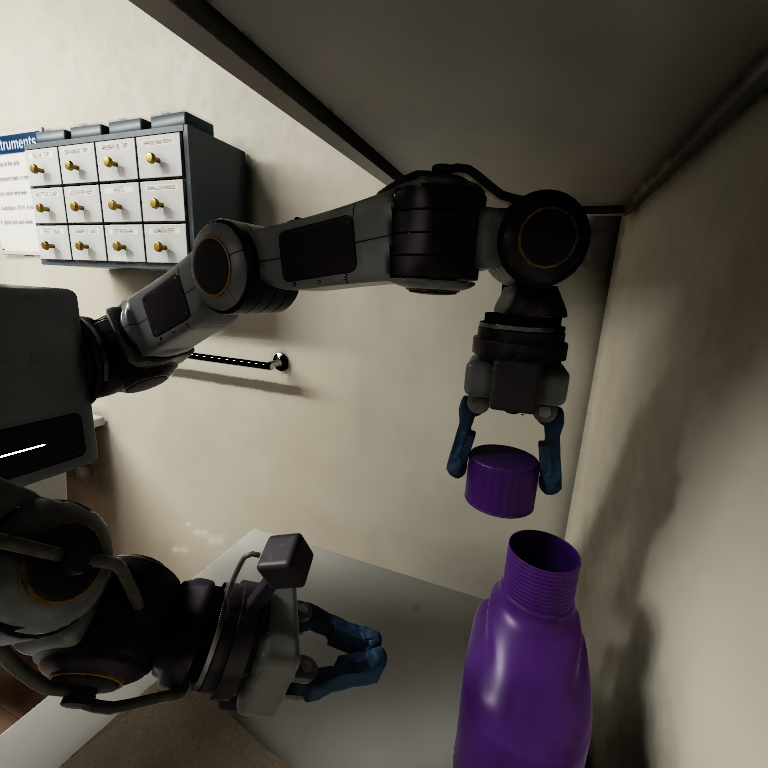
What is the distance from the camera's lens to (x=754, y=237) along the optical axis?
0.769ft

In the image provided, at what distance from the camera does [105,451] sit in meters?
1.358

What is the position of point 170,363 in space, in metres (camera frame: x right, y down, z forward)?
(-0.292, -0.028, 0.539)

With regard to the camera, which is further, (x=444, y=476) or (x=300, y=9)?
(x=444, y=476)

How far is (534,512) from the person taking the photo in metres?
0.855

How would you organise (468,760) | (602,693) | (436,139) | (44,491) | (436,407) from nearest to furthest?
(468,760), (436,139), (602,693), (436,407), (44,491)

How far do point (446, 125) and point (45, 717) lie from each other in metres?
0.730

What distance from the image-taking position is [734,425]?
228 millimetres

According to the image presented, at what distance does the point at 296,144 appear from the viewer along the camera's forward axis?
88.2cm

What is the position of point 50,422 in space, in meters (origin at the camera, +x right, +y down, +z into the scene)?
(-0.364, 0.042, 0.430)

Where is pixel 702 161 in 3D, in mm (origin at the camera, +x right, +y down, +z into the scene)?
(272, -190, 337)

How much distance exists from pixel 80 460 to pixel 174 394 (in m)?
0.768

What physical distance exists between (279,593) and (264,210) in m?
0.891

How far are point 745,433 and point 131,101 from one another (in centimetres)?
139.7

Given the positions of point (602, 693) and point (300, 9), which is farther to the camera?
point (602, 693)

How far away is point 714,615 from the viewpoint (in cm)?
22.1

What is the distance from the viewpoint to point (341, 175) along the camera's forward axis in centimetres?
85.9

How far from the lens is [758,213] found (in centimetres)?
23.3

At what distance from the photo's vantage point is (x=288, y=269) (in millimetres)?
337

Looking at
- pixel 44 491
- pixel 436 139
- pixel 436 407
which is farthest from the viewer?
pixel 44 491

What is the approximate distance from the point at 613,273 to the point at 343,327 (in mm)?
557

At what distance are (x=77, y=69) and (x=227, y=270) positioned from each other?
4.081 feet
